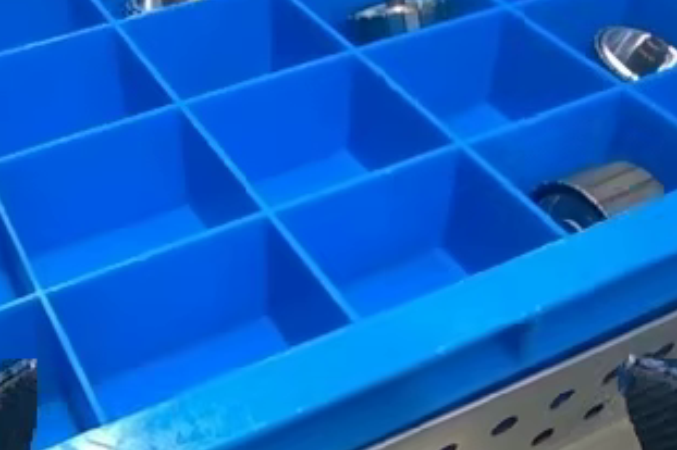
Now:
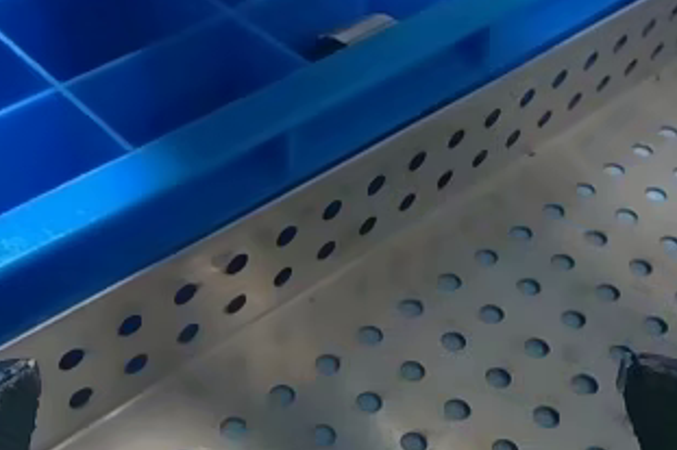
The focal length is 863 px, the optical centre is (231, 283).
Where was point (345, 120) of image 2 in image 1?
[592, 304]
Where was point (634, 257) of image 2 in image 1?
out of view
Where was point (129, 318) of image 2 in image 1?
out of view
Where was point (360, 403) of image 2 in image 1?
out of view
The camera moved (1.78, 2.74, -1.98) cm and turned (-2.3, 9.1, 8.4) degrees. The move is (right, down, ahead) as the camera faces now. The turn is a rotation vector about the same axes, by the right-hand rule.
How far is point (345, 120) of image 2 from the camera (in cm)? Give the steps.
In image 1: (592, 304)
Lens distortion: small
With the camera's turn undone = (592, 304) rotated by (2.3, -9.1, -8.4) degrees = (437, 229)
Shift in y = 229 - 120 = 109 px
Pixels from centre = 229 - 283 = -54 px
Depth = (focal length * move down - pixels from centre * move ahead) / shift = (863 * 2.74 - (-54) * (-1.98)) / 109 = (2364.62 - 106.92) / 109 = 2257.7 / 109 = 20.7 cm
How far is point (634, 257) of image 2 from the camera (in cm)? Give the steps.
In image 1: out of view, so can't triangulate
Estimated depth: about 24.0 cm
